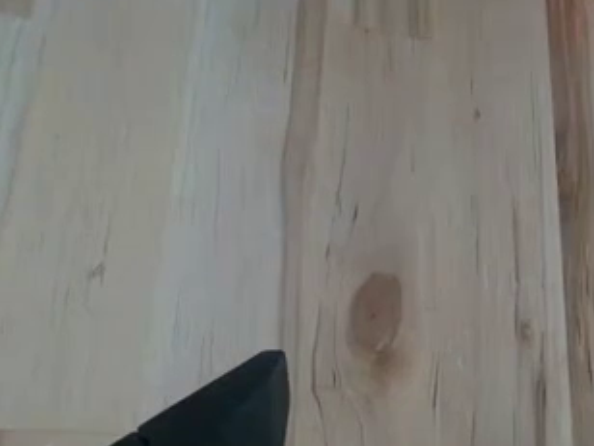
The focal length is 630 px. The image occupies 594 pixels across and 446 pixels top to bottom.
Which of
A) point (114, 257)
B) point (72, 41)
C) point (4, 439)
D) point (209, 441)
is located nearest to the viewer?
point (209, 441)

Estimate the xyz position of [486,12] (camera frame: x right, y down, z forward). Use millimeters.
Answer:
(75, -82, 241)

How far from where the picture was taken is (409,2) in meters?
0.239

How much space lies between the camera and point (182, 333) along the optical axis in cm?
18.8

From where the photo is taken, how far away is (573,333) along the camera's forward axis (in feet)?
0.644

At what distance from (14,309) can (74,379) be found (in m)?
0.026

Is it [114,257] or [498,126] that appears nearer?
[114,257]

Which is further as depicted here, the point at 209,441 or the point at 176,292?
the point at 176,292

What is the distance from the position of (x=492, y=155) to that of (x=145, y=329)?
0.425 ft

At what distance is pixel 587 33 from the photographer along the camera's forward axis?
0.243 m

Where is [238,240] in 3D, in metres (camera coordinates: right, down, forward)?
(-0.017, 0.006, 0.199)

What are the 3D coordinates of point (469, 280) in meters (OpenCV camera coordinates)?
(0.057, 0.019, 0.200)

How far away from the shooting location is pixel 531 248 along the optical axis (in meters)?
0.206

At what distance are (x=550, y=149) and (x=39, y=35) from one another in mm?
177

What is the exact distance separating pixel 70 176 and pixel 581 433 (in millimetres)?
178

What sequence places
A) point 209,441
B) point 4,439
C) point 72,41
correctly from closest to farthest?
point 209,441, point 4,439, point 72,41

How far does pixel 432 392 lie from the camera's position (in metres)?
0.186

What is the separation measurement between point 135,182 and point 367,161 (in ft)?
0.242

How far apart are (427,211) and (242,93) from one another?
74mm

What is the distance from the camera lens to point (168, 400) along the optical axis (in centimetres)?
18.1

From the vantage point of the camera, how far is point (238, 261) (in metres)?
0.197

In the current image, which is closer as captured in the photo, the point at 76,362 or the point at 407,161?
the point at 76,362

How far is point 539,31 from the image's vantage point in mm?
240
